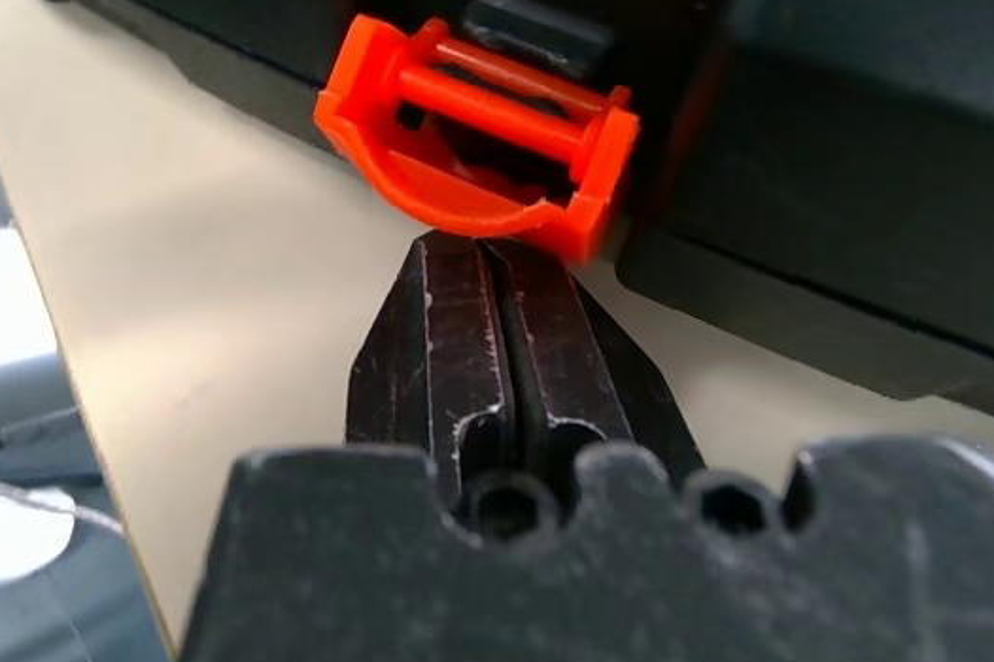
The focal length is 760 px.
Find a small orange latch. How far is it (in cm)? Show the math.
Pixel: (388, 70)
Opposite edges: (330, 84), (616, 189)
Apparent size = √((616 − 330)² + (189 − 84)²) = 305 px
Actual size ≈ 2.7 cm
Distance from the camera = focal length × actual size ÷ apparent size = 760 × 2.7 ÷ 305 = 6.7 cm
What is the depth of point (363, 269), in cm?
11.6
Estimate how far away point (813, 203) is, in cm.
6.8
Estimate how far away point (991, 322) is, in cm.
7.0
